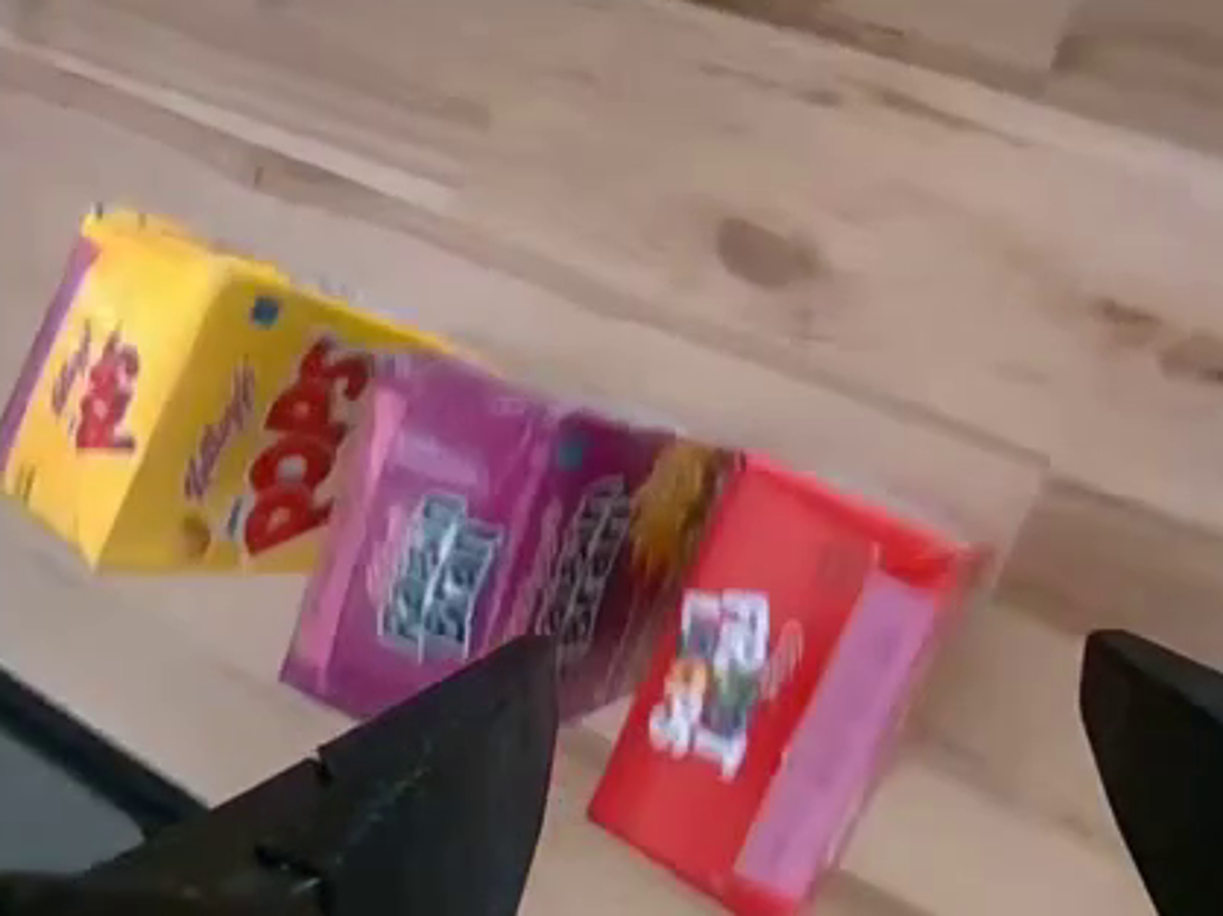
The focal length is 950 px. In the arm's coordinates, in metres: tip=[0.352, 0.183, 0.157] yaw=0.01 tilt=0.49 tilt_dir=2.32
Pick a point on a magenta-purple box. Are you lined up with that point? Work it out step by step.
Magenta-purple box: pixel (475, 551)
Where the gripper would land: (902, 626)
Gap right in the image ~ -0.076 m
Gap up in the image ~ 0.011 m
Image right, in the arm's axes = (cos(yaw), sin(yaw)) = (cos(0.01), sin(0.01)) = (1.000, 0.010)
Image up, in the arm's axes = (-sin(yaw), cos(yaw)) = (-0.010, 1.000)
Move = gap right * image right + gap up * image up = -0.076 * (1.000, 0.010) + 0.011 * (-0.010, 1.000) = (-0.076, 0.010) m
New position = tip + move = (0.352, 0.183) + (-0.076, 0.010) = (0.276, 0.193) m
Length of the move = sqrt((-0.076)**2 + 0.010**2) = 0.077 m
Lined up (within 0.02 m)? 0.077 >= 0.02, so no
